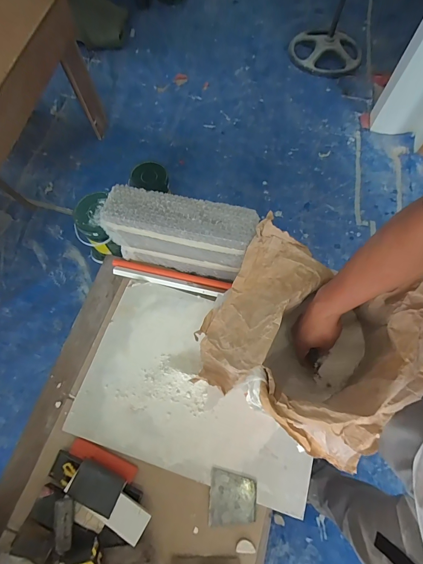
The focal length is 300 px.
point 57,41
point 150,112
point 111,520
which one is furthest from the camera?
point 150,112

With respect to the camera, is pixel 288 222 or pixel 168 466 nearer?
pixel 168 466

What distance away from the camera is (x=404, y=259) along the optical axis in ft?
1.239

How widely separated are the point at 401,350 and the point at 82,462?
65.7 centimetres

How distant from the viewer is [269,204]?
5.306 feet

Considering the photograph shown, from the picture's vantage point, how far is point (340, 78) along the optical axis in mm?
2044

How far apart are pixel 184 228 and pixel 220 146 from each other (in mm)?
1331

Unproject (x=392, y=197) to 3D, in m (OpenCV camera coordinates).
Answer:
(0.982, -0.457, 1.634)

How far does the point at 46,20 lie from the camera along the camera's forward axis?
129.2 centimetres

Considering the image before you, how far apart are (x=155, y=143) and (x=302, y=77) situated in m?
1.160

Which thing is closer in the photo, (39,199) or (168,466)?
(168,466)

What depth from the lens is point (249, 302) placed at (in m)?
0.609

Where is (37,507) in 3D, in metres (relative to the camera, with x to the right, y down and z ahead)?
(-0.356, 0.462, 0.616)

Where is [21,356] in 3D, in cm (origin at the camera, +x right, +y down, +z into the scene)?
(-80.9, 31.7, 128.3)

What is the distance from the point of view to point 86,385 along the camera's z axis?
2.397 ft

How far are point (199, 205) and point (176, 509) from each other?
659mm

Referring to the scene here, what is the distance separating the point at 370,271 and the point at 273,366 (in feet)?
0.947

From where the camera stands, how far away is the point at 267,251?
2.013ft

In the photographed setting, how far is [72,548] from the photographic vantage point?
582 mm

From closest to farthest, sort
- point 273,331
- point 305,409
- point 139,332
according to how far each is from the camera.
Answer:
point 305,409 → point 273,331 → point 139,332

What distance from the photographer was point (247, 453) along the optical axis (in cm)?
68.6

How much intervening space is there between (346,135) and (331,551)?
6.619ft

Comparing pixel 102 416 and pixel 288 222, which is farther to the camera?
pixel 288 222
